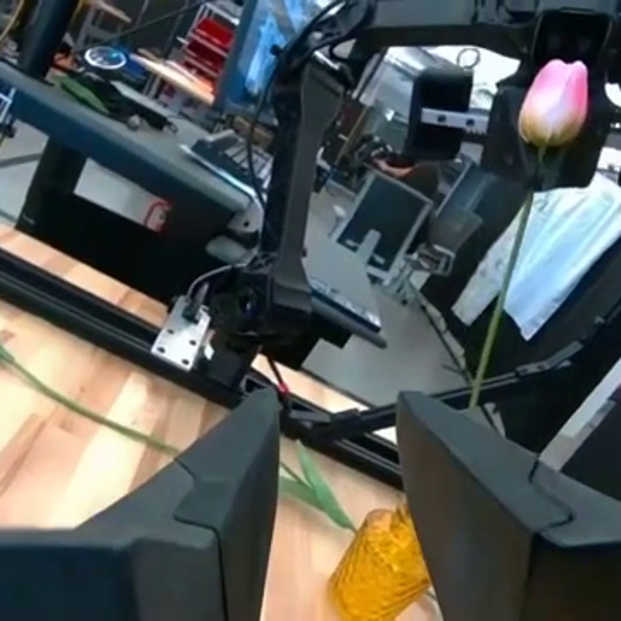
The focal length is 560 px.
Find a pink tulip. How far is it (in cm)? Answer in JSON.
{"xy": [554, 104], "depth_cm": 31.4}
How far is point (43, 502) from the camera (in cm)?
40.1
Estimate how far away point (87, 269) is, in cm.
73.6
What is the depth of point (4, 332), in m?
0.546
